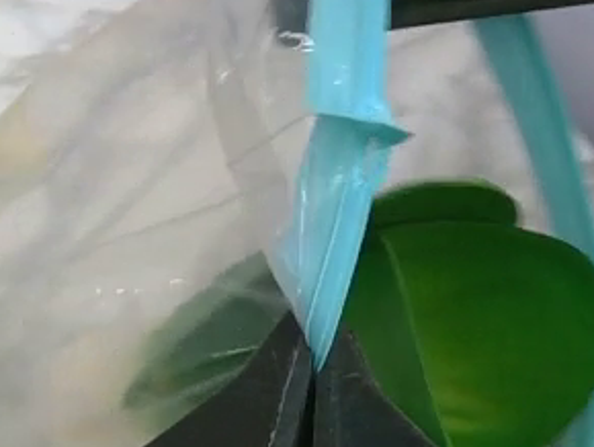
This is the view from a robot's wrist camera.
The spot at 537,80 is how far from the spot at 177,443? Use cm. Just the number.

14

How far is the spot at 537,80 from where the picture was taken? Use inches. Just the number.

8

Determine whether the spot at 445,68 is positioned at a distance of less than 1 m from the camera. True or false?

True

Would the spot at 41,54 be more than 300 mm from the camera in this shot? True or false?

True

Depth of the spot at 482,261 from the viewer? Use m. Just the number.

0.20

